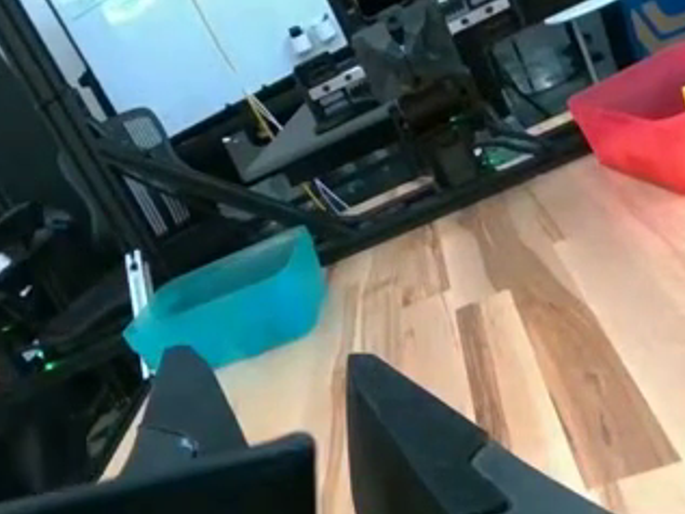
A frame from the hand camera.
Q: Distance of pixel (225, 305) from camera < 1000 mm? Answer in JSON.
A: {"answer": true}
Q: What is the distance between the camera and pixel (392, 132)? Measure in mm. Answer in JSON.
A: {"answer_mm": 1160}
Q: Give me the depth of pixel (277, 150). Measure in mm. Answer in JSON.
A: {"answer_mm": 1270}
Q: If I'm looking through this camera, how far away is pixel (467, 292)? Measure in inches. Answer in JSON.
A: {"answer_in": 22.6}
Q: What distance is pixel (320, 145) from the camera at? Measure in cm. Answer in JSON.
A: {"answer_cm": 117.5}
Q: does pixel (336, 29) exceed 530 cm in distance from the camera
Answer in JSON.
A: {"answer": false}
